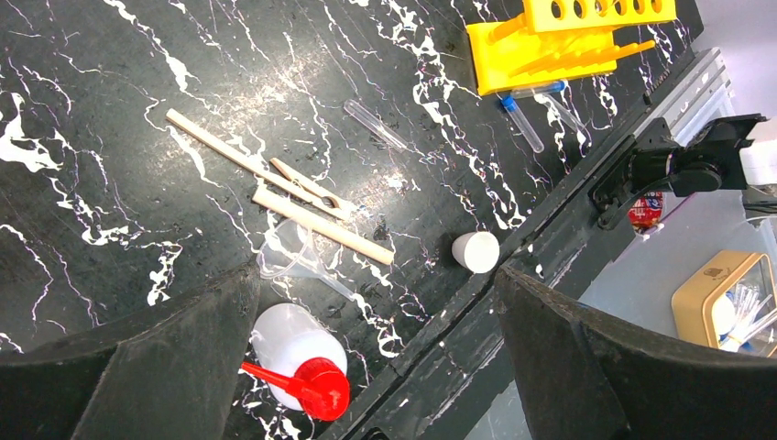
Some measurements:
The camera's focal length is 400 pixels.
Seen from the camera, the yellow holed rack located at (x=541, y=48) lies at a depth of 46.2 cm.
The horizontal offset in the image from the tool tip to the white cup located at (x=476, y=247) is 10.3 cm right.
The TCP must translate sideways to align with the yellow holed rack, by 19.0 cm right.
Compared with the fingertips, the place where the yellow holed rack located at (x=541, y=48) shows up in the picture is higher.
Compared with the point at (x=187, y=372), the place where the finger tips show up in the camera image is higher.
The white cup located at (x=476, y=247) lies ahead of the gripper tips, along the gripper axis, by 17.0 cm.
